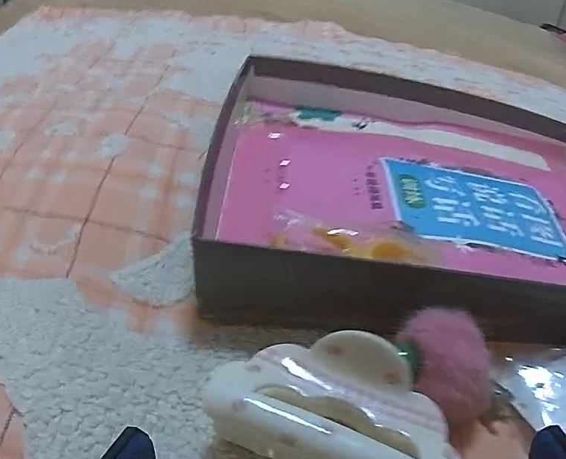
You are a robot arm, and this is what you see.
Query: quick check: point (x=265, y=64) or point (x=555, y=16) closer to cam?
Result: Point (x=265, y=64)
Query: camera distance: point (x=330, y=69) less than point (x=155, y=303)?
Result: No
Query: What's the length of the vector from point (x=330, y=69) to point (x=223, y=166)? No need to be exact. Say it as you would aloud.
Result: Fifteen centimetres
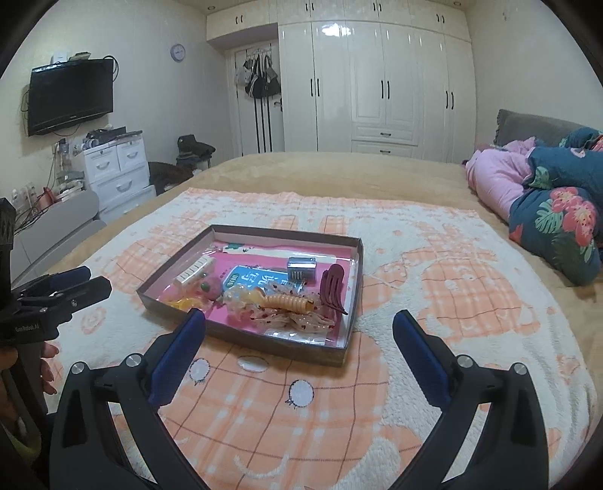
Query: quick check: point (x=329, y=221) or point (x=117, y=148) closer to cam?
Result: Point (x=329, y=221)
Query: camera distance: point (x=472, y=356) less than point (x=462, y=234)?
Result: Yes
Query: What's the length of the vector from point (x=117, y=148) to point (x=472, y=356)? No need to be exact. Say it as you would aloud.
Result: One hundred ninety centimetres
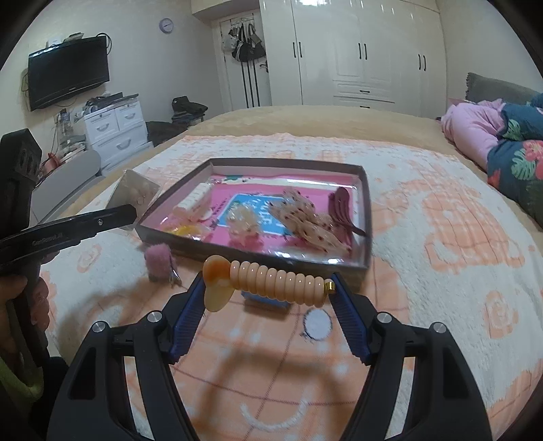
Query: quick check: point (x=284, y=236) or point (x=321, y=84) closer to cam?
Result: Point (x=284, y=236)
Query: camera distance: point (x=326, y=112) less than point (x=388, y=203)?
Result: No
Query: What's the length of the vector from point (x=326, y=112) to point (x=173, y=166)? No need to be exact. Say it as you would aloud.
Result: One hundred centimetres
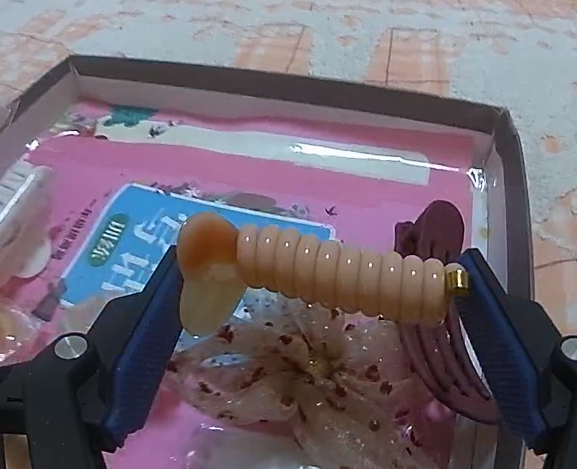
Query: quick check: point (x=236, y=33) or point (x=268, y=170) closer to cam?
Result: Point (x=268, y=170)
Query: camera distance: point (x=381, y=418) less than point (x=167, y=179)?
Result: Yes
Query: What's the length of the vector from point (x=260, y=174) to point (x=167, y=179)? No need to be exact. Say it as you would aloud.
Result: Five centimetres
